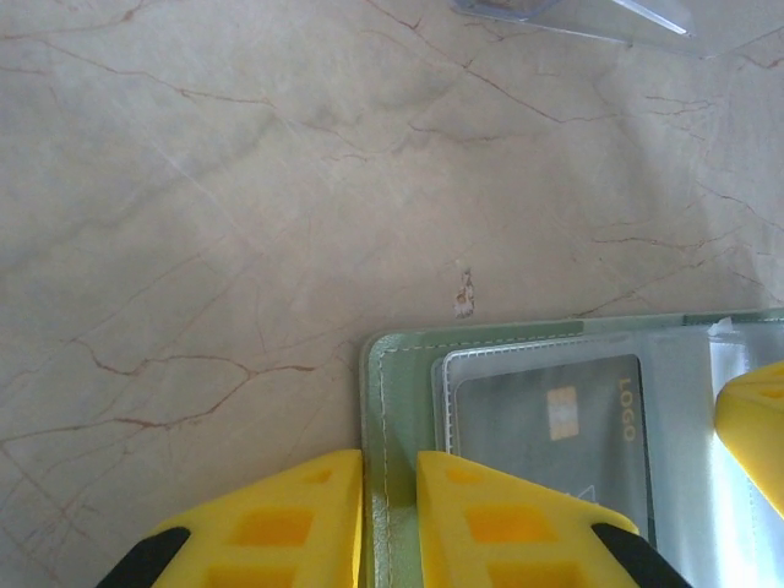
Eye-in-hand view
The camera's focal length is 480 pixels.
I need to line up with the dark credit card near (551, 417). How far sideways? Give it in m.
0.038 metres right

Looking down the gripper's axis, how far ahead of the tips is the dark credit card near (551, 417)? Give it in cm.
2.0 centimetres

